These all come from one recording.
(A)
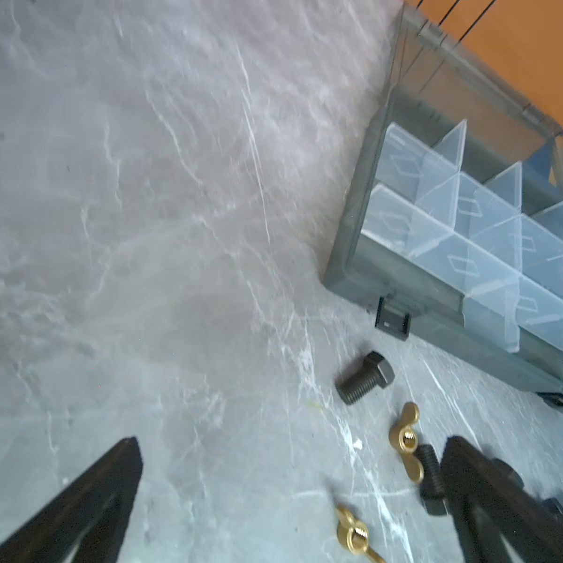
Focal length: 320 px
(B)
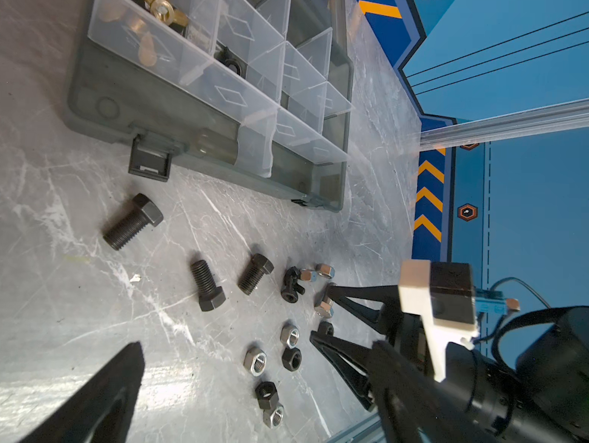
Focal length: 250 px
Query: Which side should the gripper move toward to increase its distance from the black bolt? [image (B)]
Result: Right
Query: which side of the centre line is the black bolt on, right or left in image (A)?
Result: Right
